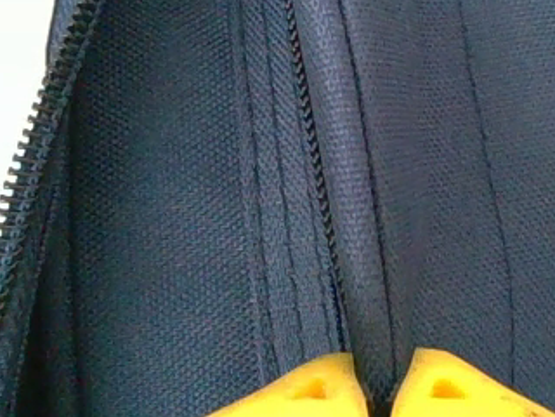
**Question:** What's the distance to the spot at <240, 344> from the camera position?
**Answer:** roughly 11.1 centimetres

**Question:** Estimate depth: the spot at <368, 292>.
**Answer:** roughly 8.6 centimetres

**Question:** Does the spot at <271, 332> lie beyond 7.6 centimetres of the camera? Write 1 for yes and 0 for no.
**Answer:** 1

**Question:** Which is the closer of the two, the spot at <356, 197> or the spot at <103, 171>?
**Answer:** the spot at <356, 197>

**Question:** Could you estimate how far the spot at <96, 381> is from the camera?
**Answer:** roughly 11.6 centimetres

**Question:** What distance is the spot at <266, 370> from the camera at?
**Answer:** roughly 10.9 centimetres

